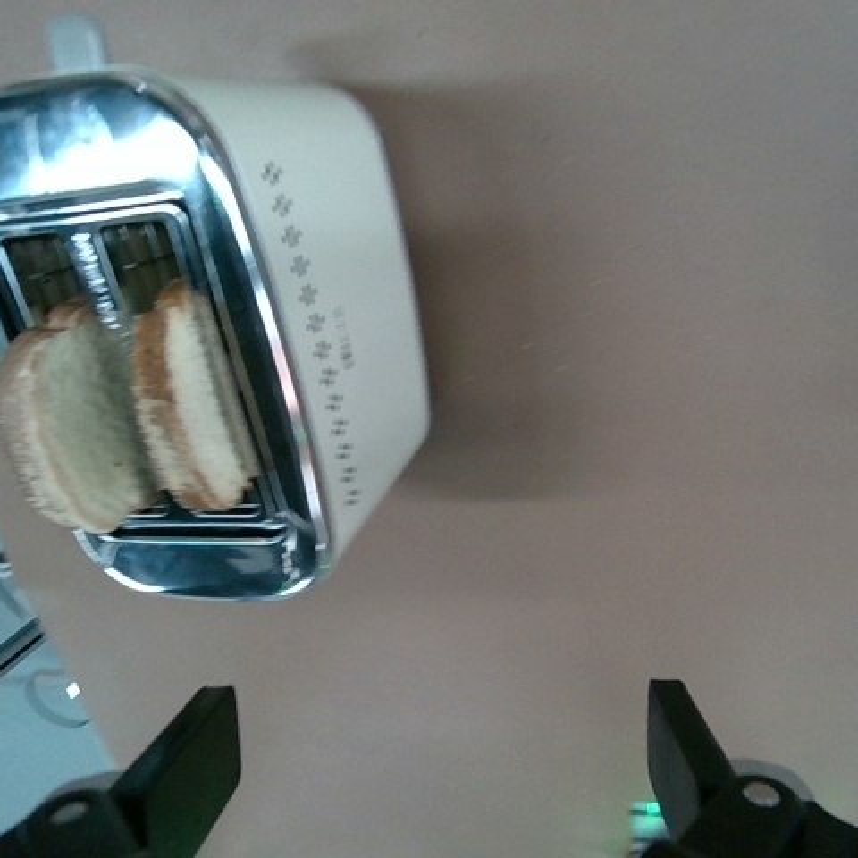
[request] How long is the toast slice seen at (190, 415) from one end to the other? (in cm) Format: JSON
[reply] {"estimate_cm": 9.2}
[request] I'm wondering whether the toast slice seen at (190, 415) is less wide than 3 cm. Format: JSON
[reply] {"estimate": false}
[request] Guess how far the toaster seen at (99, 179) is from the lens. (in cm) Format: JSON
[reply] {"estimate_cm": 27.2}
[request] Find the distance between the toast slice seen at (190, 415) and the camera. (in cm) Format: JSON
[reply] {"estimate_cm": 28.2}
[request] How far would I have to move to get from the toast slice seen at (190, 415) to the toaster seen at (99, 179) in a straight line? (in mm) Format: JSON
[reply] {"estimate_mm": 99}
